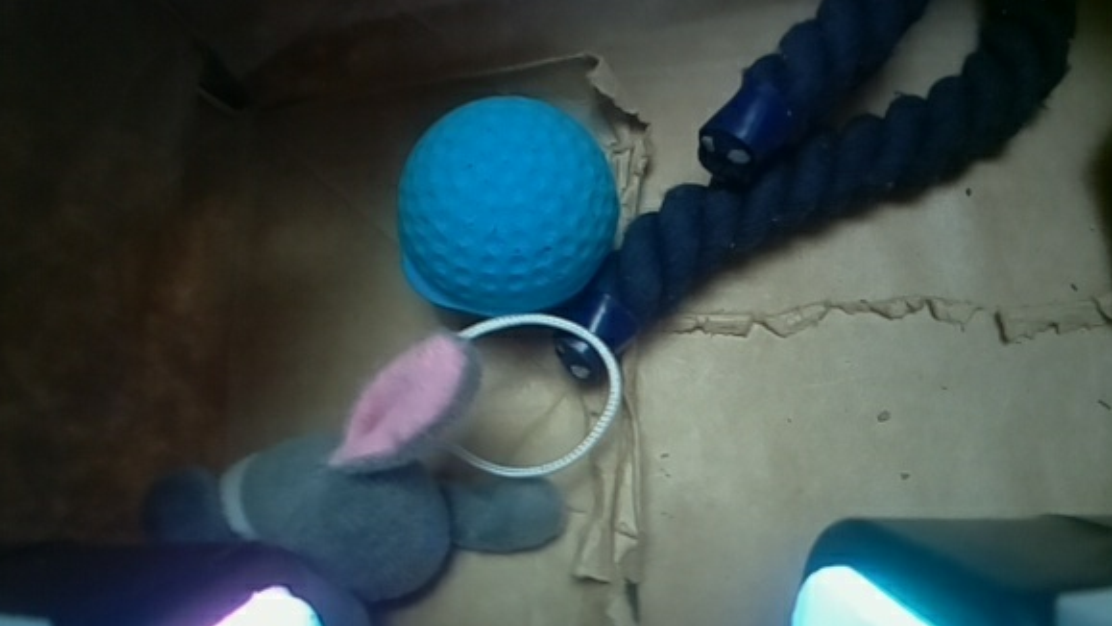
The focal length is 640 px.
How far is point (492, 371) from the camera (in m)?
0.132
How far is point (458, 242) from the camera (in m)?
0.105
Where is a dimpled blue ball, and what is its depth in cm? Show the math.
Location: (507, 191)
Edge pixels: (400, 206), (617, 206)
Span in pixels = 617 - 400 = 217 px
Real span ~ 3.8 cm
Distance from the camera = focal length * real span / span in pixels = 640 * 3.8 / 217 = 11.2 cm
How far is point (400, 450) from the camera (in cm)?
9.7
